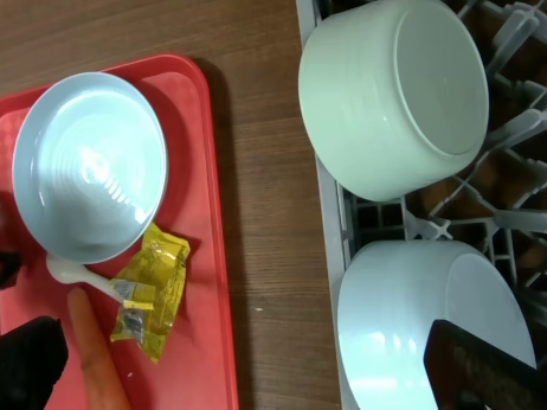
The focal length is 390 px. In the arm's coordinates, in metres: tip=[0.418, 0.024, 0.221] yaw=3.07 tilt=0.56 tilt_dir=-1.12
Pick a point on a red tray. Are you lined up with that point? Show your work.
Red tray: at (188, 382)
Going straight down, the gripper lands at: (325, 252)
Error right in the image ≈ -0.123 m
Error up in the image ≈ -0.123 m
Image right, in the arm's axes = (cos(yaw), sin(yaw)) = (cos(3.07), sin(3.07)) = (-0.997, 0.072)
Image up, in the arm's axes = (-sin(yaw), cos(yaw)) = (-0.072, -0.997)
Move = error right · image right + error up · image up = -0.123 · (-0.997, 0.072) + (-0.123) · (-0.072, -0.997) = (0.131, 0.114) m
Target = tip + move = (0.418, 0.024) + (0.131, 0.114) = (0.549, 0.138) m
Length of the move = √(0.131² + 0.114²) = 0.174 m
Lined up (within 0.02 m)? 0.174 ≥ 0.02, so no
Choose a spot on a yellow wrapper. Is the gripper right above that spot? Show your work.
Yellow wrapper: at (156, 269)
Going straight down, the gripper lands at: (325, 252)
Error right in the image ≈ -0.146 m
Error up in the image ≈ -0.019 m
Image right, in the arm's axes = (cos(yaw), sin(yaw)) = (cos(3.07), sin(3.07)) = (-0.997, 0.072)
Image up, in the arm's axes = (-sin(yaw), cos(yaw)) = (-0.072, -0.997)
Move = error right · image right + error up · image up = -0.146 · (-0.997, 0.072) + (-0.019) · (-0.072, -0.997) = (0.147, 0.008) m
Target = tip + move = (0.418, 0.024) + (0.147, 0.008) = (0.565, 0.032) m
Length of the move = √(0.147² + 0.008²) = 0.147 m
Lined up (within 0.02 m)? 0.147 ≥ 0.02, so no
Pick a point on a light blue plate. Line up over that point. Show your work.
Light blue plate: at (91, 167)
Going straight down, the gripper lands at: (325, 252)
Error right in the image ≈ -0.232 m
Error up in the image ≈ 0.076 m
Image right, in the arm's axes = (cos(yaw), sin(yaw)) = (cos(3.07), sin(3.07)) = (-0.997, 0.072)
Image up, in the arm's axes = (-sin(yaw), cos(yaw)) = (-0.072, -0.997)
Move = error right · image right + error up · image up = -0.232 · (-0.997, 0.072) + 0.076 · (-0.072, -0.997) = (0.226, -0.092) m
Target = tip + move = (0.418, 0.024) + (0.226, -0.092) = (0.644, -0.068) m
Length of the move = √(0.226² + (-0.092)²) = 0.244 m
Lined up already (within 0.02 m)? 0.244 ≥ 0.02, so no
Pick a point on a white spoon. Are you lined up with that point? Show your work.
White spoon: at (70, 273)
Going straight down, the gripper lands at: (325, 252)
Error right in the image ≈ -0.251 m
Error up in the image ≈ -0.031 m
Image right, in the arm's axes = (cos(yaw), sin(yaw)) = (cos(3.07), sin(3.07)) = (-0.997, 0.072)
Image up, in the arm's axes = (-sin(yaw), cos(yaw)) = (-0.072, -0.997)
Move = error right · image right + error up · image up = -0.251 · (-0.997, 0.072) + (-0.031) · (-0.072, -0.997) = (0.252, 0.013) m
Target = tip + move = (0.418, 0.024) + (0.252, 0.013) = (0.670, 0.037) m
Length of the move = √(0.252² + 0.013²) = 0.252 m
Lined up (within 0.02 m)? 0.252 ≥ 0.02, so no
